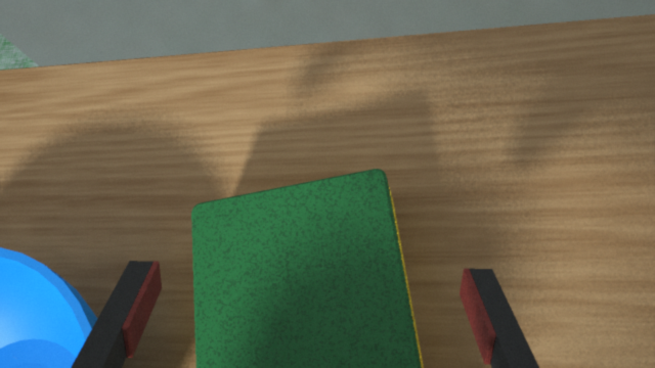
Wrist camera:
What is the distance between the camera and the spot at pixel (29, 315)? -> Approximately 21.9 centimetres.
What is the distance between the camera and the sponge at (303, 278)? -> Approximately 18.5 centimetres.
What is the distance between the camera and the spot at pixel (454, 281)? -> Approximately 20.3 centimetres.
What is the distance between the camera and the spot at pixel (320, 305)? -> Approximately 18.1 centimetres.
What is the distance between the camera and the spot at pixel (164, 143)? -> Approximately 25.0 centimetres.
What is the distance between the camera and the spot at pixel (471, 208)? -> Approximately 21.2 centimetres.
